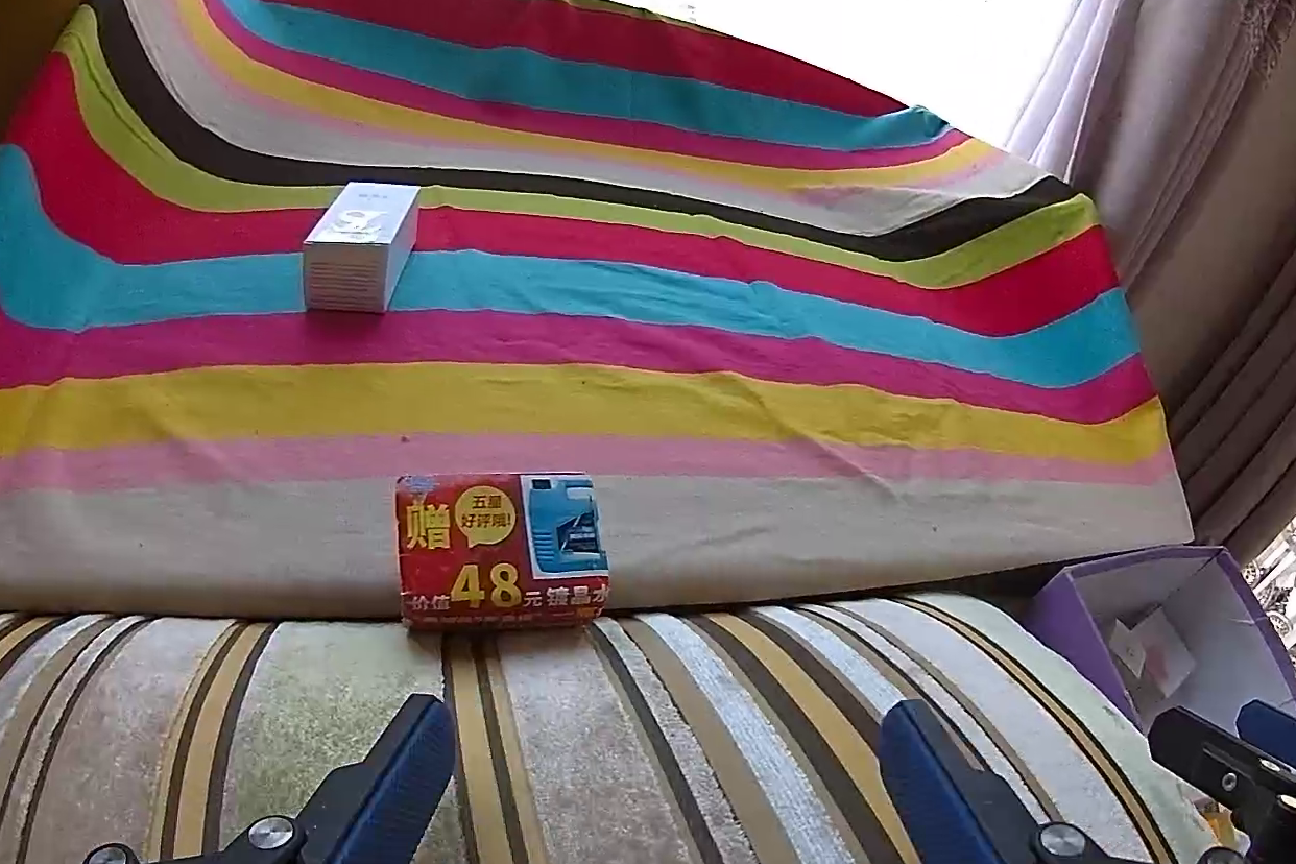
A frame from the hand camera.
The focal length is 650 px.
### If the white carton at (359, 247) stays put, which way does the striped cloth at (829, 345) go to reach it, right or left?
left

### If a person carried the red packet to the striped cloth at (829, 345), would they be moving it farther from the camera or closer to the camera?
farther

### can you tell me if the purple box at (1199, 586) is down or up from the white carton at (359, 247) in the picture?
down

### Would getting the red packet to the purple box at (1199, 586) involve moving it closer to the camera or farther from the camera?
farther

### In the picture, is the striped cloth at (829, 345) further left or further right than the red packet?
right

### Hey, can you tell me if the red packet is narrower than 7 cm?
yes

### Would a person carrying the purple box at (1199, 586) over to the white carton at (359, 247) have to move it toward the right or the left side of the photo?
left

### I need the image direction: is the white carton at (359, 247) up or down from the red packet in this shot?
up

